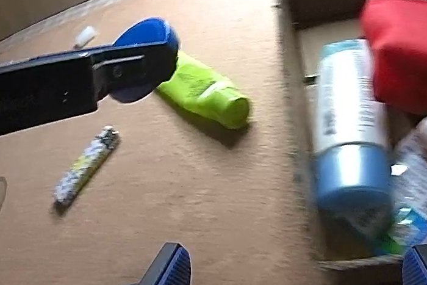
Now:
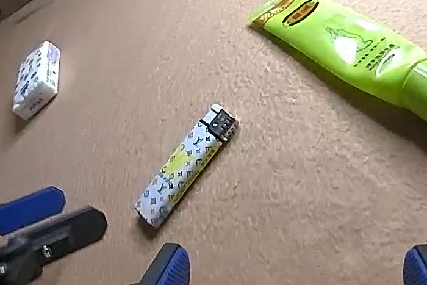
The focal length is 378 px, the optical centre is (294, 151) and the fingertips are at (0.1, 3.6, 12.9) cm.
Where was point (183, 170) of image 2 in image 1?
[84, 166]
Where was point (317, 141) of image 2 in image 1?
[164, 146]
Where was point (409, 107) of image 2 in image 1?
[215, 118]
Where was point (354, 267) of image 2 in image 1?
[177, 219]
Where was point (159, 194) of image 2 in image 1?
[68, 183]
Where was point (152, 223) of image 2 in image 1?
[63, 202]
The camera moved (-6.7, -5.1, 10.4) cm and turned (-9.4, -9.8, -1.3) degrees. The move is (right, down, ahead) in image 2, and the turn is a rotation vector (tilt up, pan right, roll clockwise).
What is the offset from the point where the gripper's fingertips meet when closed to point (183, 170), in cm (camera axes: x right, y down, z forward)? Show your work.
Same point in image 1: (84, 166)
Lens distortion: large, but it has little effect on this depth
Without the rotation = (84, 166) rotated by (9.4, 9.8, 1.3) degrees = (161, 101)
Disparity in y = 101 - 170 = -69 px
Pixels from centre = 101 - 151 = -50 px
Depth = (focal length · move down - pixels from centre · move ahead) / disparity = (378 · (-5.1) - (-50) · 10.4) / (-69) = (-1927.8 - (-520)) / (-69) = -1407.8 / (-69) = 20.4 cm
Right of the camera ≈ -6.2 cm
Down from the camera ≈ 1.0 cm
From the fingertips = (right, down, depth) - fingertips = (-6.2, 1.0, 20.4) - (0.1, 3.6, 12.9) = (-6.3, -2.6, 7.5) cm
Would the fingertips close on that exact spot? no
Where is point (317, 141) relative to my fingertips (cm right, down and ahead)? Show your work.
Same point in image 1: (164, 146)
Lens distortion: too large to triangulate
Depth by eye ≈ 20.3 cm
Right of the camera = (x - centre x) · depth / focal length = (317 - 294) · 20.3 / 378 = 1.2 cm
Down from the camera = (y - centre y) · depth / focal length = (141 - 151) · 20.3 / 378 = -0.5 cm
From the fingertips = (right, down, depth) - fingertips = (1.2, -0.5, 20.3) - (0.1, 3.6, 12.9) = (1.1, -4.1, 7.4) cm
Would the fingertips close on that exact spot? no
